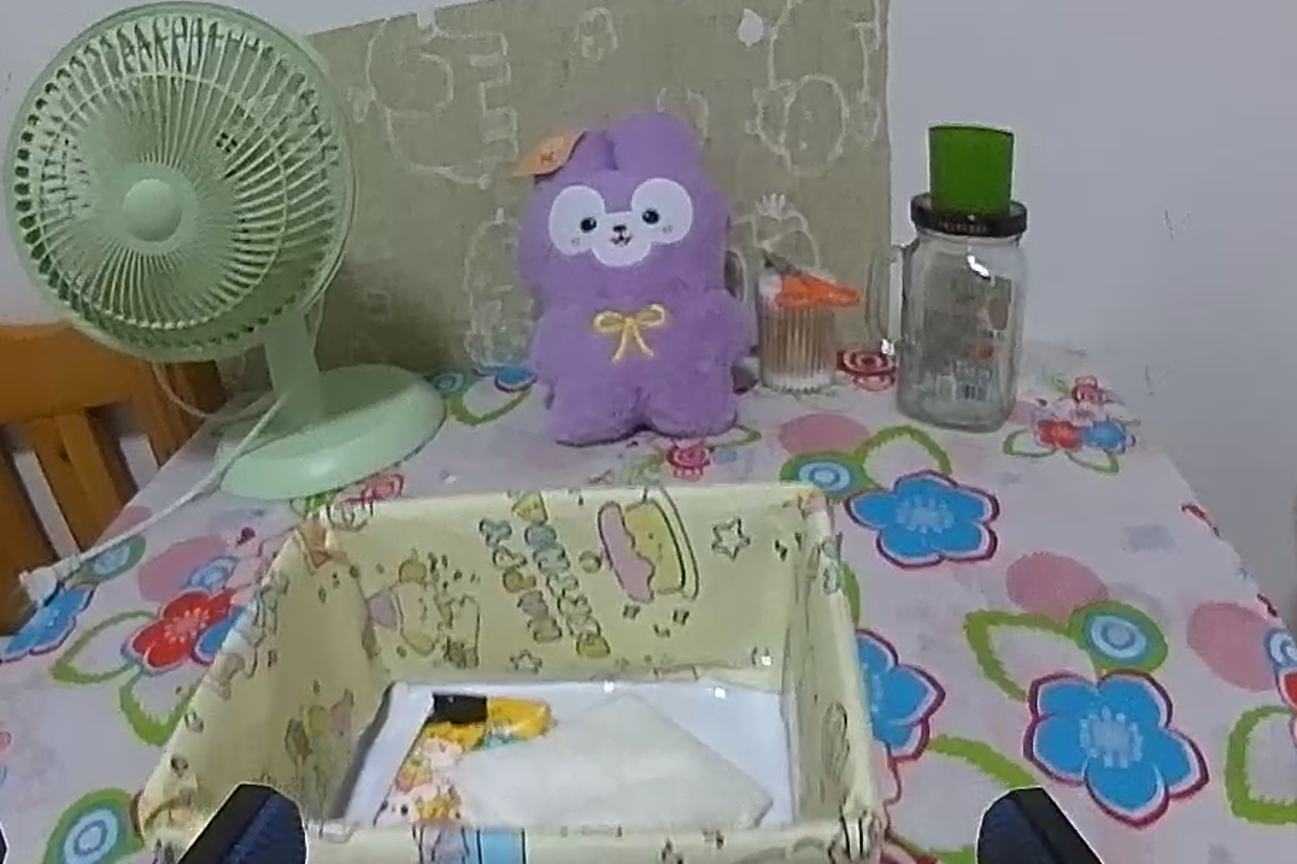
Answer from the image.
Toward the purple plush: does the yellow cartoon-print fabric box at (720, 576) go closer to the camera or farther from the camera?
farther
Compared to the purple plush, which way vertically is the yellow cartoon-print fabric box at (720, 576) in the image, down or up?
down
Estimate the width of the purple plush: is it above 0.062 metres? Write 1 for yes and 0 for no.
1
